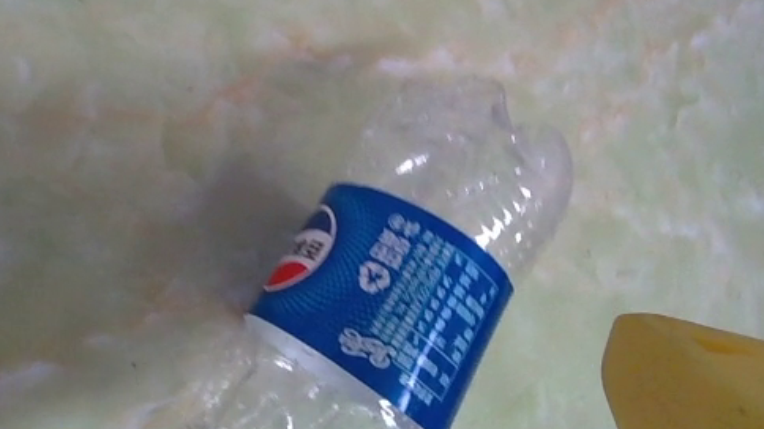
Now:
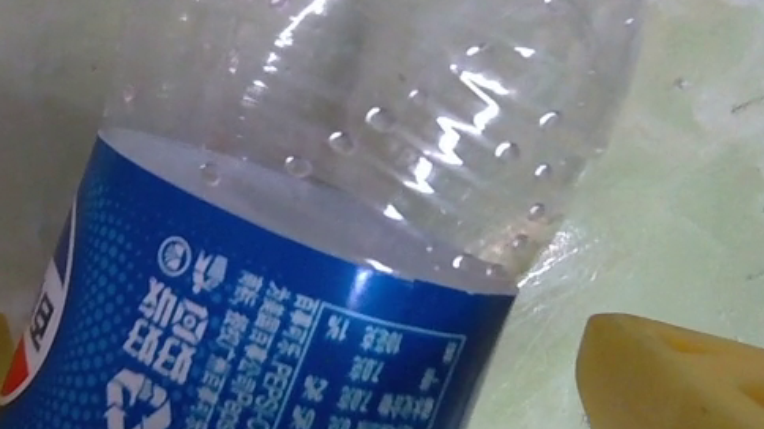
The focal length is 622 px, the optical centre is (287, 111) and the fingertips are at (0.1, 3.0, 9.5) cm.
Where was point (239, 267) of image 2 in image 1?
[425, 228]
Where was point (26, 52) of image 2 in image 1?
[267, 155]
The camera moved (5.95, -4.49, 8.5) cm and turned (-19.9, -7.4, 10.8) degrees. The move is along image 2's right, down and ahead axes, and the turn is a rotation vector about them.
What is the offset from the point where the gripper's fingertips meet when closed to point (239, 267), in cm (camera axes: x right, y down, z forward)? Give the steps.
In image 1: (425, 228)
Lens distortion: small
With the camera's turn undone = (425, 228) rotated by (19.9, 7.4, -10.8) degrees = (513, -26)
Parallax in y = -26 - 267 = -293 px
Pixels from centre = -26 - 111 = -137 px
Depth = (focal length × move down - pixels from centre × move ahead) / parallax = (622 × (-4.49) - (-137) × 8.5) / (-293) = (-2792.78 - (-1164.5)) / (-293) = -1628.28 / (-293) = 5.6 cm
Right of the camera = (x - centre x) × depth / focal length = (239 - 287) × 5.6 / 622 = -0.4 cm
Down from the camera = (y - centre y) × depth / focal length = (267 - 111) × 5.6 / 622 = 1.4 cm
Offset = (right, down, depth) - fingertips = (-0.4, 1.4, 5.6) - (0.1, 3.0, 9.5) = (-0.5, -1.6, -3.9) cm
Between the fingers? no
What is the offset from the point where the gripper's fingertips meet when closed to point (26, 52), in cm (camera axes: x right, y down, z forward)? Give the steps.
In image 1: (267, 155)
Lens distortion: small
With the camera's turn undone = (267, 155) rotated by (19.9, 7.4, -10.8) degrees = (336, -70)
Parallax in x = 336 - 26 = 310 px
Pixels from centre = 336 - 287 = 49 px
Depth = (focal length × move right - pixels from centre × move ahead) / parallax = (622 × 5.95 - 49 × 8.5) / 310 = (3700.9 - 416.5) / 310 = 3284.4 / 310 = 10.6 cm
Right of the camera = (x - centre x) × depth / focal length = (26 - 287) × 10.6 / 622 = -4.4 cm
Down from the camera = (y - centre y) × depth / focal length = (52 - 111) × 10.6 / 622 = -1.0 cm
Offset = (right, down, depth) - fingertips = (-4.4, -1.0, 10.6) - (0.1, 3.0, 9.5) = (-4.5, -4.0, 1.1) cm
Between the fingers? no
